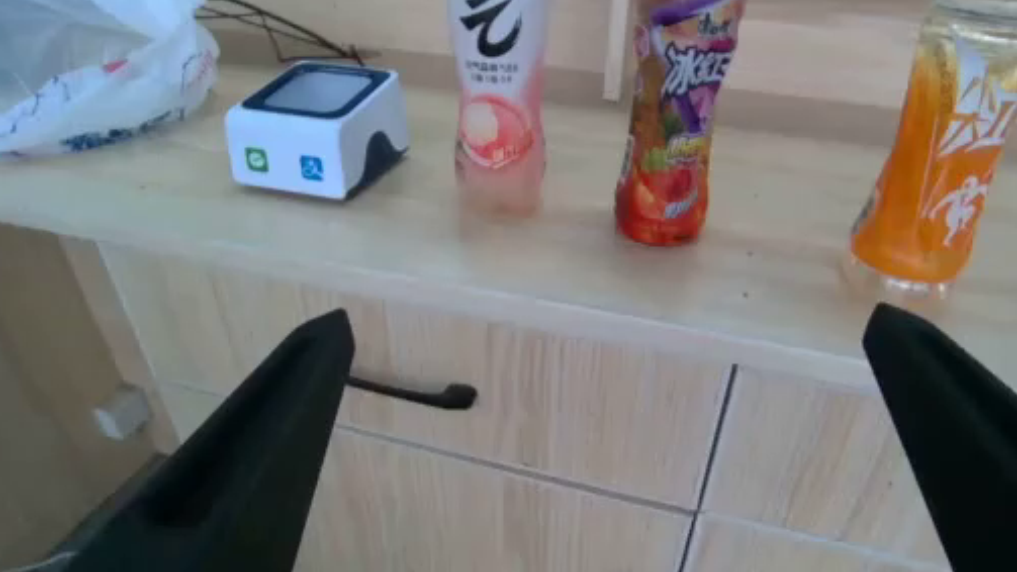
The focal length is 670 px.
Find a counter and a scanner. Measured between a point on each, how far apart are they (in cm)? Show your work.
Counter: at (791, 275), depth ≈ 43.8 cm
Scanner: at (316, 130), depth ≈ 46.6 cm
Difference in the image plane ≈ 34.0 cm
Depth difference = 46.6 − 43.8 = 2.8 cm
Total distance = √(difference in the image plane² + depth difference²) = √(34.0² + 2.8²) = 34.1 cm
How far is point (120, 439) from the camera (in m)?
1.439
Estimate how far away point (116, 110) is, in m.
0.557
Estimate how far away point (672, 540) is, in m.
0.507
